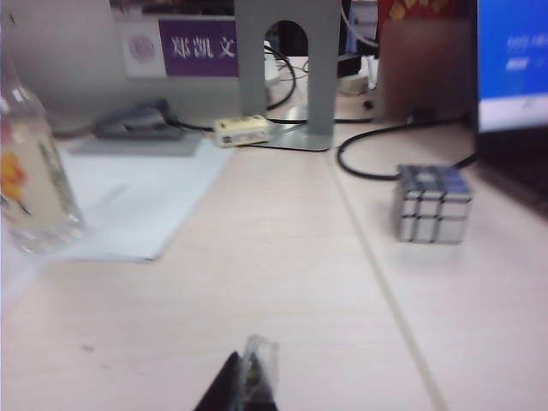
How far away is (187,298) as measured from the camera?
1.051 ft

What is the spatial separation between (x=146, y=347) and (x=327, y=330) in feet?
0.43

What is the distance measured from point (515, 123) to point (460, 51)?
196 mm

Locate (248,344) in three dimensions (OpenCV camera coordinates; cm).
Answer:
(-2.2, 10.0, 27.9)

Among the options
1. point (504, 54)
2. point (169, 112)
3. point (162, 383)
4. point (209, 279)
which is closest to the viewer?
point (162, 383)

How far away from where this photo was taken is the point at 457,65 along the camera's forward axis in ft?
2.11

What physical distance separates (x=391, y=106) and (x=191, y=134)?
34.6 centimetres

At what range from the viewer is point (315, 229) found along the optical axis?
40.2 cm

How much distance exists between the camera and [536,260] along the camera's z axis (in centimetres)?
35.5

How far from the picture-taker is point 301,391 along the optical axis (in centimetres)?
24.8

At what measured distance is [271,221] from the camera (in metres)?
0.42

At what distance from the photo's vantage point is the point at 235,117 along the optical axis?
64.9 cm

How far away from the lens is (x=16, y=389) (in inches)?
9.92

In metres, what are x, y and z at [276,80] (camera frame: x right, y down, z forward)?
(-0.005, -0.244, 0.772)

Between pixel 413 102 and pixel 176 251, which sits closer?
pixel 176 251

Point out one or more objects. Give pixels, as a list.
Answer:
- silver mirror cube (432, 204)

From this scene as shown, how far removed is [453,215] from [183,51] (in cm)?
45.3

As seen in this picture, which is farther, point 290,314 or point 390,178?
point 390,178
